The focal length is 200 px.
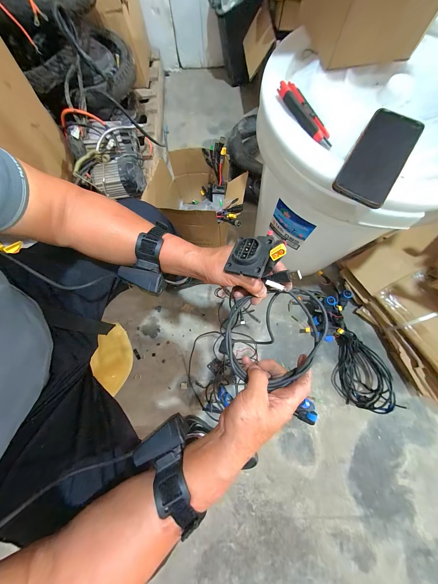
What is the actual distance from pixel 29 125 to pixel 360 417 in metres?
1.427

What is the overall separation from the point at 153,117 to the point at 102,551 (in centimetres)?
131.2

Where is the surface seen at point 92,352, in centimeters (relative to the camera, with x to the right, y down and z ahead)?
(-29.0, 13.7, 44.8)

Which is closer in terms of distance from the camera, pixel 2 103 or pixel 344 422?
pixel 2 103

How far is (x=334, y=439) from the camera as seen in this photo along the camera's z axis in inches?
26.56

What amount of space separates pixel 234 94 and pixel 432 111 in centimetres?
112.1

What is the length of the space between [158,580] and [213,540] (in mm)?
188

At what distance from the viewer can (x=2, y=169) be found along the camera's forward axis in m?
0.202

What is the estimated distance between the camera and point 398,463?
64.6 cm

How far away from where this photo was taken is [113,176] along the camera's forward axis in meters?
0.726

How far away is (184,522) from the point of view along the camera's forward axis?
205mm

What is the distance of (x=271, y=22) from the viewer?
2.587 ft

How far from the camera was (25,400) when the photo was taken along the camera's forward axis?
233 mm

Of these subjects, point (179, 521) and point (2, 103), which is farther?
point (2, 103)

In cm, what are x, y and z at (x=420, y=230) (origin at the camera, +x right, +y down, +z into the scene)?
(65.9, -19.9, 64.0)

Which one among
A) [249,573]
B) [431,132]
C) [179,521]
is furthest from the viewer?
[249,573]

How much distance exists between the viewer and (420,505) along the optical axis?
2.037 ft

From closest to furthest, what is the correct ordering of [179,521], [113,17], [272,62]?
[179,521]
[272,62]
[113,17]

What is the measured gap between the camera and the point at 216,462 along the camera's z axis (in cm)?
22.4

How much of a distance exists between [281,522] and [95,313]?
84.5 centimetres

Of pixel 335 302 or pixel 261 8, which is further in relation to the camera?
pixel 261 8

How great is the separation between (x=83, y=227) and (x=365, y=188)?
0.406 metres

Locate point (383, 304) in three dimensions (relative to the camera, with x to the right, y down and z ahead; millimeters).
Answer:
(559, 44, 667)
